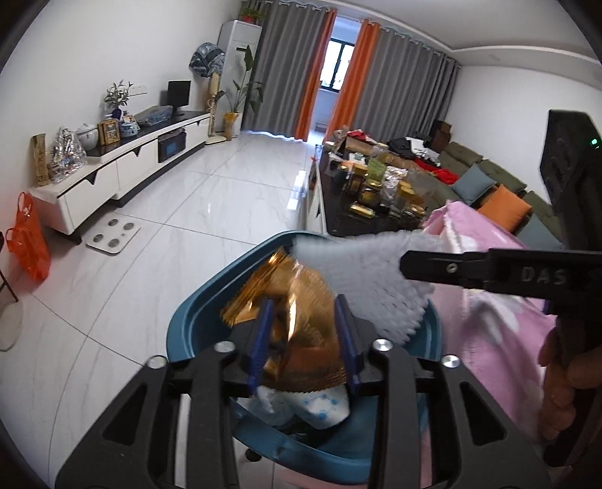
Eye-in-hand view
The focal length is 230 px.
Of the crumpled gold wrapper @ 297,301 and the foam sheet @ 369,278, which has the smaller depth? crumpled gold wrapper
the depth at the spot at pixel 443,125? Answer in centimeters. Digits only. 265
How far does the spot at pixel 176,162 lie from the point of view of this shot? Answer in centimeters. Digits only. 180
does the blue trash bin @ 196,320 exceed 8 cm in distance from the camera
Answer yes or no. Yes
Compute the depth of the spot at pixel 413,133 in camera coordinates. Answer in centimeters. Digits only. 303
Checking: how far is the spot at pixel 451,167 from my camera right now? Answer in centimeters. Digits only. 224
